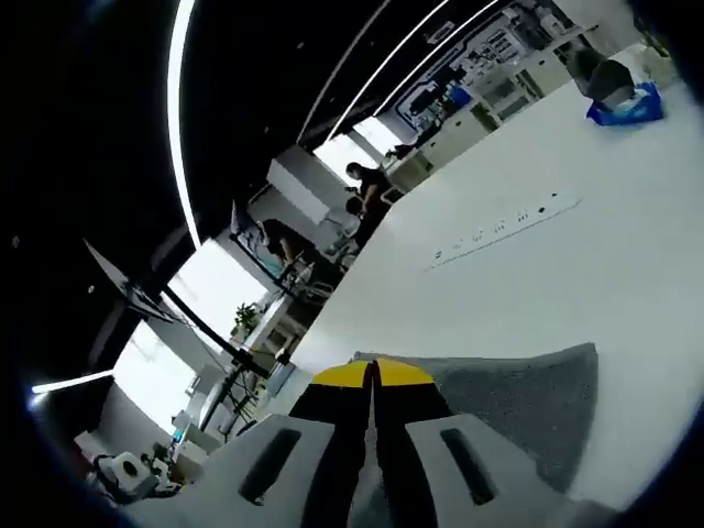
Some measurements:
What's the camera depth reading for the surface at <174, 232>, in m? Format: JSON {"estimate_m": 2.98}
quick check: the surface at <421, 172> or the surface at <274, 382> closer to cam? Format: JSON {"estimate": "surface at <274, 382>"}
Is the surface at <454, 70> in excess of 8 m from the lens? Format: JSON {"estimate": false}
